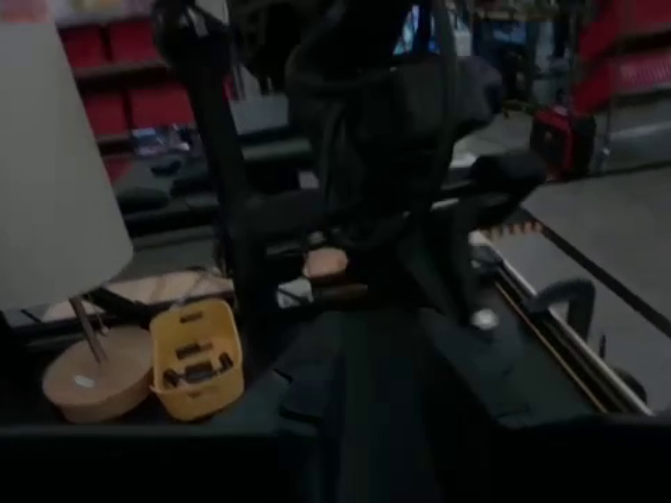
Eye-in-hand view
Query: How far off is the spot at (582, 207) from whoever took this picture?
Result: 277.2 cm.
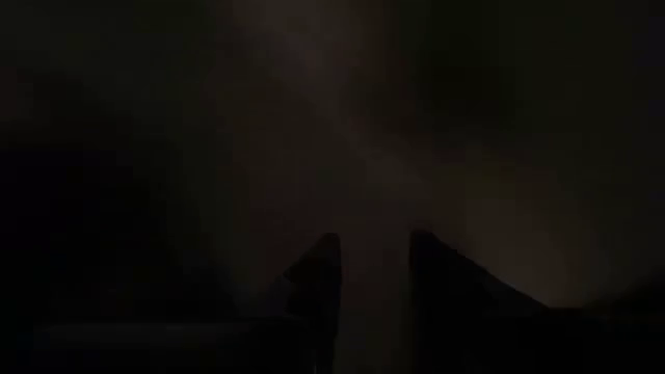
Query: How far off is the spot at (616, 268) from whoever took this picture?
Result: 20.0 cm.
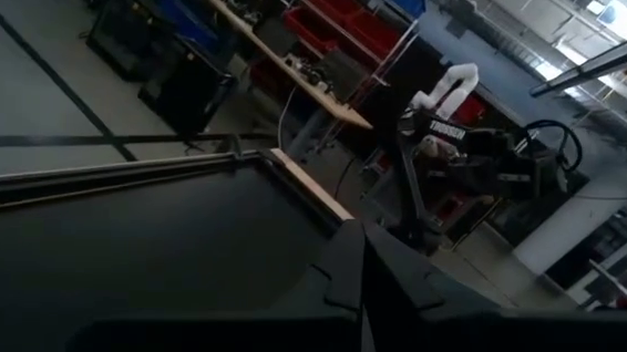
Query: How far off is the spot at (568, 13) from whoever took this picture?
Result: 356.2 cm.
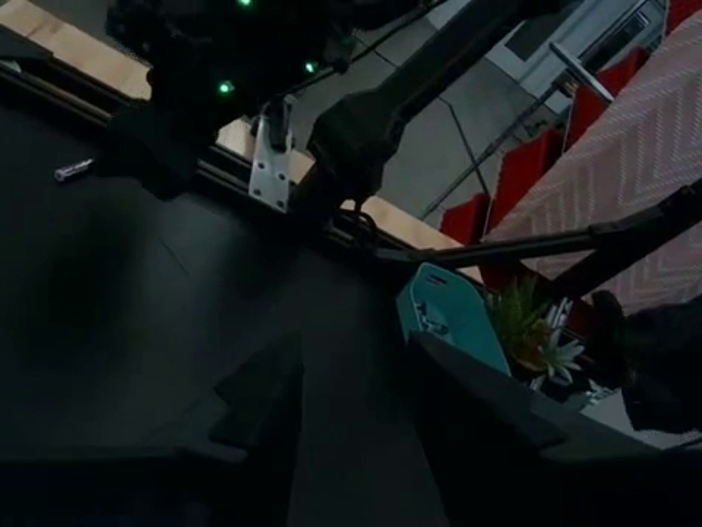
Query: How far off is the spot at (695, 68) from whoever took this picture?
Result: 124.0 cm.
